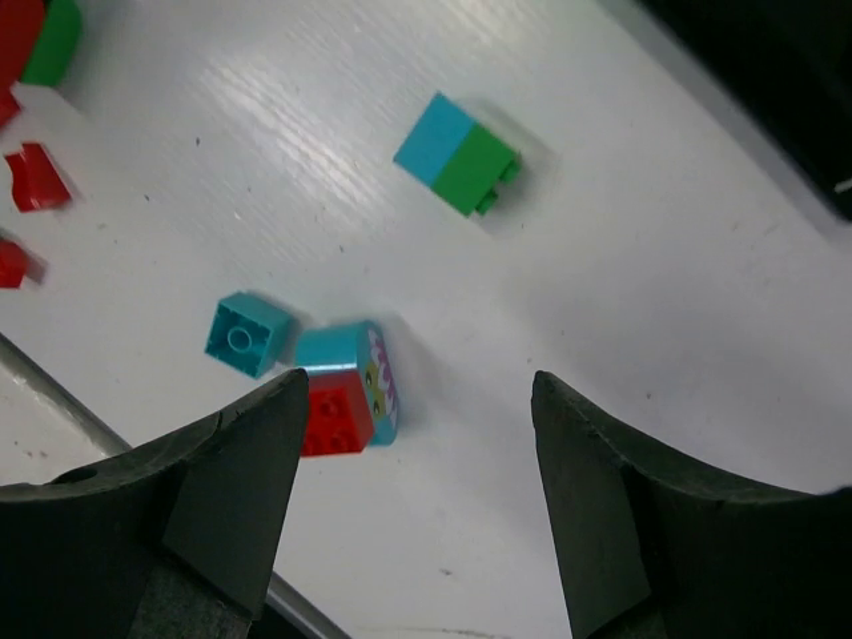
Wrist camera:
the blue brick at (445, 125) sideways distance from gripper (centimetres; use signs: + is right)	+0.8
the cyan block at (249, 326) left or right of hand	left
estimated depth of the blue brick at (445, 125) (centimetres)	20.0
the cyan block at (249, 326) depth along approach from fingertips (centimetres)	8.0
